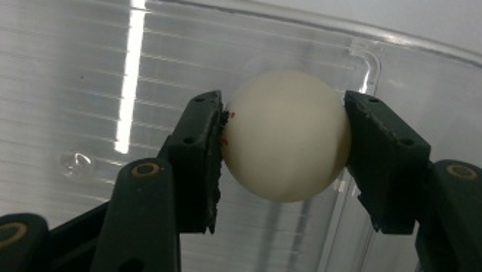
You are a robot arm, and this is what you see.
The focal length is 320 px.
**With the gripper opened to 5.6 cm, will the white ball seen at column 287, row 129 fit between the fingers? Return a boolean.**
true

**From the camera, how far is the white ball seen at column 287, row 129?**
0.075 m

